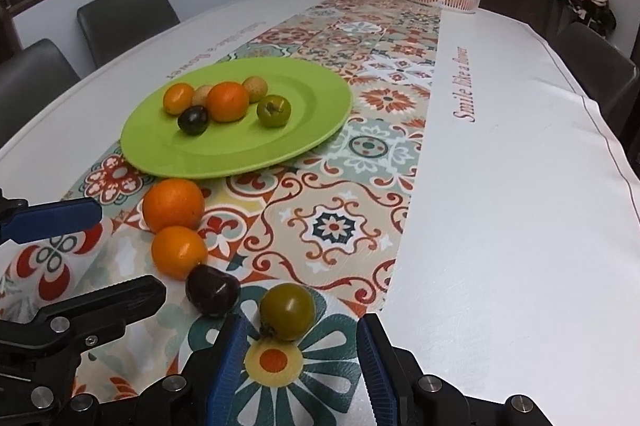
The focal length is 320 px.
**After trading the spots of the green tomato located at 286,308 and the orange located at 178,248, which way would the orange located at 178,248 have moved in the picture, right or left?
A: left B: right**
B

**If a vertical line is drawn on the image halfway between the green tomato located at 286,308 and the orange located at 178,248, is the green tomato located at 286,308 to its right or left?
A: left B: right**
B

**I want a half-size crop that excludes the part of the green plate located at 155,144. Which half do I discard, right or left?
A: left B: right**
A

